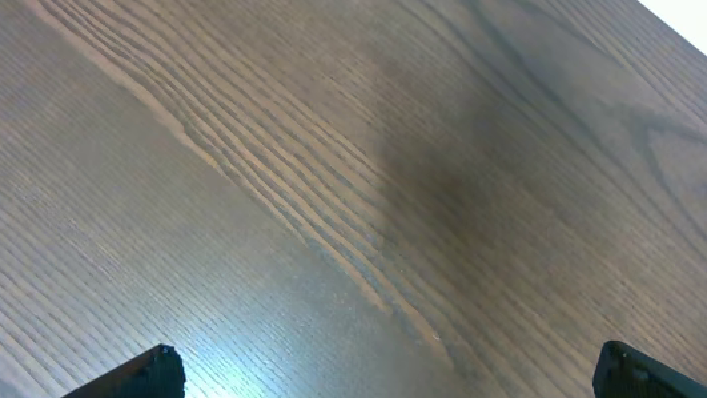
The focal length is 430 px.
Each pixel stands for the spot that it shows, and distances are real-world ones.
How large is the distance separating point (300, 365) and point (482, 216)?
6.79 inches

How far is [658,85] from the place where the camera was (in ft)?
1.172

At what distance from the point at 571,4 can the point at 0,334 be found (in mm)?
502

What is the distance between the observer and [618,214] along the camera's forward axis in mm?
332

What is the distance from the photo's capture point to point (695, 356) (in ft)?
1.020

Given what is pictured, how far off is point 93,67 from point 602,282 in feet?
1.380

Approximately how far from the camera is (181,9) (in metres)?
0.351

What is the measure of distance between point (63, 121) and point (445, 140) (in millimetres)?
284

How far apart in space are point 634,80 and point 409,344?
0.959 feet

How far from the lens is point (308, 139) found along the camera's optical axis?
1.092 feet

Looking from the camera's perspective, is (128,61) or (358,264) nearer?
(358,264)

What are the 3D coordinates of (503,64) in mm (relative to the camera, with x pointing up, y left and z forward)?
(112, -125, 355)

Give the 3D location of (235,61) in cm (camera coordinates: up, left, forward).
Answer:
(10.6, 9.1, 34.4)

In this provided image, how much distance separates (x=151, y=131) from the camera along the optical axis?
32.9cm

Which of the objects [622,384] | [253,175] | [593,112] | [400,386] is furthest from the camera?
[593,112]

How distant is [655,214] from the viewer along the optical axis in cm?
33.3

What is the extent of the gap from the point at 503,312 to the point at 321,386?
0.142 metres

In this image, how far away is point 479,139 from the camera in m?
0.340

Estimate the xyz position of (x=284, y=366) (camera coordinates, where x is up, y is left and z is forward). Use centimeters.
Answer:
(-11.6, 4.8, 29.8)

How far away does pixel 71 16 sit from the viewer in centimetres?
34.5

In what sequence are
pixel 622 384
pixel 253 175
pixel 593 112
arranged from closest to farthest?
pixel 622 384
pixel 253 175
pixel 593 112

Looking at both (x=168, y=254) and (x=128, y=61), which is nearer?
(x=168, y=254)

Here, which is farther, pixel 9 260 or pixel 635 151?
pixel 635 151
